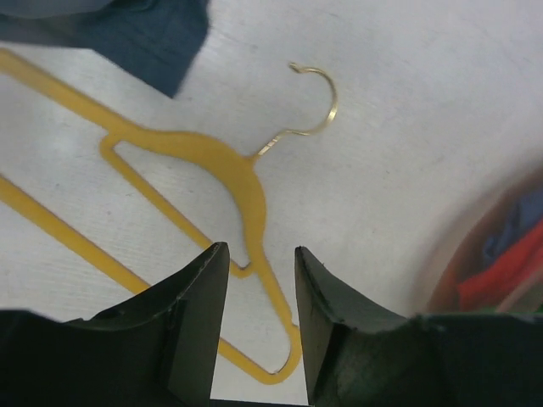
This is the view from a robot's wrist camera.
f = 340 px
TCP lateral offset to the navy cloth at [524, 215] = Right 23.3 centimetres
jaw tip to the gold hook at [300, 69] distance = 14.1 centimetres
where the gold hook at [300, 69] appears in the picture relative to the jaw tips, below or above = Above
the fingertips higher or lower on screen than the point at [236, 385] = Higher
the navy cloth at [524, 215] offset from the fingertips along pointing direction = 10.4 centimetres
